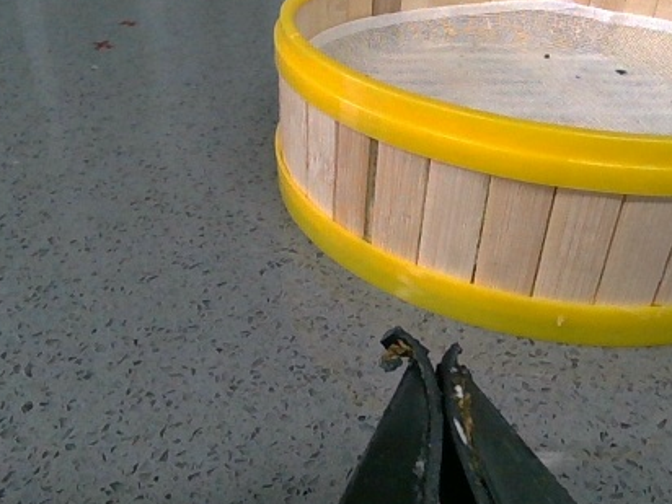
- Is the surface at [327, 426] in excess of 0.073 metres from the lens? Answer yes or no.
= Yes.
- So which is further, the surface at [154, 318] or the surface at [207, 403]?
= surface at [154, 318]
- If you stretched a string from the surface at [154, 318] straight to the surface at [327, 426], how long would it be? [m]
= 0.066
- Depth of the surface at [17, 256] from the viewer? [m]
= 0.223
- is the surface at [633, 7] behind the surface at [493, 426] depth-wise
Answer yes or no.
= Yes.
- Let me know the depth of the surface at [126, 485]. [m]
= 0.151
